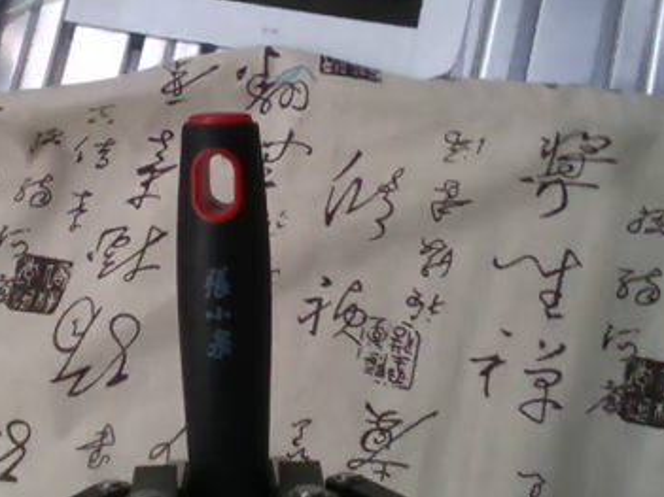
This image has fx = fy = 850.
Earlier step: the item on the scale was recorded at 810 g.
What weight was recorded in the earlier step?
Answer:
810 g
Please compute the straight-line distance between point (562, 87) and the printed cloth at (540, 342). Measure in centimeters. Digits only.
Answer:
12.7
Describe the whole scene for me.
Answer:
A black handle with red trim and a red-rimmed hanging hole stands out against a cream cloth printed with dark East Asian calligraphy and seal marks. Dark gripper parts show along the bottom edge. At the top there is a ribbed, metallic-looking surface and part of a pale, flat item with a black area.
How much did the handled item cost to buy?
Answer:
The photo doesn't show what it cost, so I can't tell.
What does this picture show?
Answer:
It shows a black and red handle in front of a cream cloth covered with dark calligraphy, with parts of a gripper at the bottom edge.
